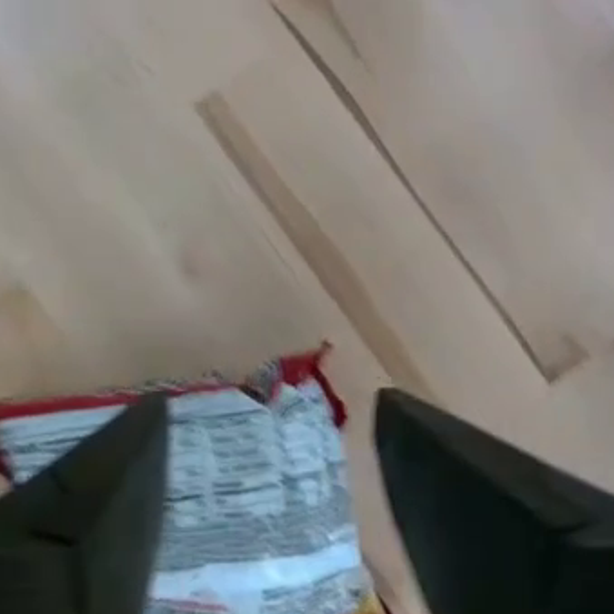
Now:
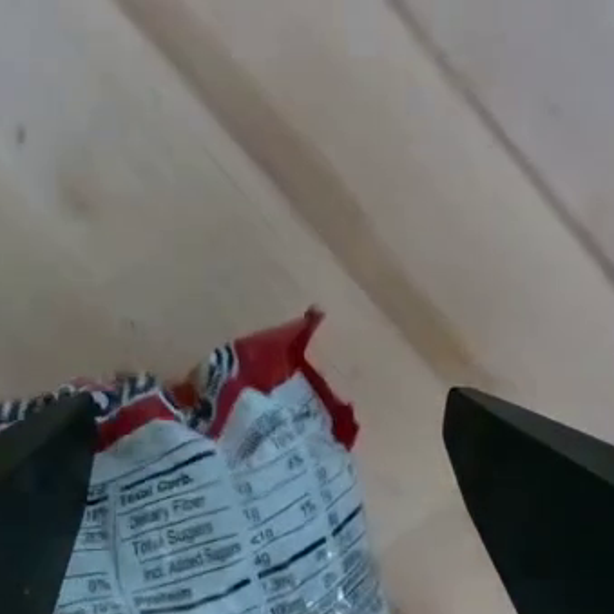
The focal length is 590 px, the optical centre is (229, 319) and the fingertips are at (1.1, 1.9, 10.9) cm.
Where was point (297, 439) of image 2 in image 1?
[312, 411]
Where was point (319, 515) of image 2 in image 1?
[319, 458]
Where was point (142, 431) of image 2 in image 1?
[220, 393]
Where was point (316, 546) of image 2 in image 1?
[315, 473]
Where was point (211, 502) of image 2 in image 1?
[260, 437]
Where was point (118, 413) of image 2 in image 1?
[206, 385]
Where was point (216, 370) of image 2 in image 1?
[266, 374]
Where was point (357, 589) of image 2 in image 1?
[336, 506]
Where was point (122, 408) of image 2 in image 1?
[208, 384]
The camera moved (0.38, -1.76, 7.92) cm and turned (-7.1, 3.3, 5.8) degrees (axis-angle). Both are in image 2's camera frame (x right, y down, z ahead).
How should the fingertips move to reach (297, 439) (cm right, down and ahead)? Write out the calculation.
Match in image 1: (312, 411)
Lens distortion: small
With the camera's turn undone = (312, 411) rotated by (7.1, -3.3, -5.8) degrees = (282, 330)
Shift in y = 330 − 439 = -109 px
Pixels from centre = 330 − 319 = 11 px
Depth = (focal length × move down − pixels from centre × move ahead) ÷ shift = (590 × (-1.76) − 11 × 7.92) ÷ (-109) = (-1038.4 − 87.12) ÷ (-109) = -1125.52 ÷ (-109) = 10.3 cm
Right of the camera = (x − centre x) × depth ÷ focal length = (297 − 229) × 10.3 ÷ 590 = 1.2 cm
Down from the camera = (y − centre y) × depth ÷ focal length = (439 − 319) × 10.3 ÷ 590 = 2.1 cm
Offset = (right, down, depth) − fingertips = (1.2, 2.1, 10.3) − (1.1, 1.9, 10.9) = (0.1, 0.2, -0.6) cm
Between the fingers? yes
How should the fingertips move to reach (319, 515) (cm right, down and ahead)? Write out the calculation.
Match in image 1: (319, 458)
Lens distortion: small
With the camera's turn undone = (319, 458) rotated by (7.1, -3.3, -5.8) degrees = (293, 374)
Shift in y = 374 − 515 = -141 px
Pixels from centre = 374 − 319 = 55 px
Depth = (focal length × move down − pixels from centre × move ahead) ÷ shift = (590 × (-1.76) − 55 × 7.92) ÷ (-141) = (-1038.4 − 435.6) ÷ (-141) = -1474 ÷ (-141) = 10.5 cm
Right of the camera = (x − centre x) × depth ÷ focal length = (319 − 229) × 10.5 ÷ 590 = 1.6 cm
Down from the camera = (y − centre y) × depth ÷ focal length = (515 − 319) × 10.5 ÷ 590 = 3.5 cm
Offset = (right, down, depth) − fingertips = (1.6, 3.5, 10.5) − (1.1, 1.9, 10.9) = (0.5, 1.6, -0.4) cm
Between the fingers? maybe
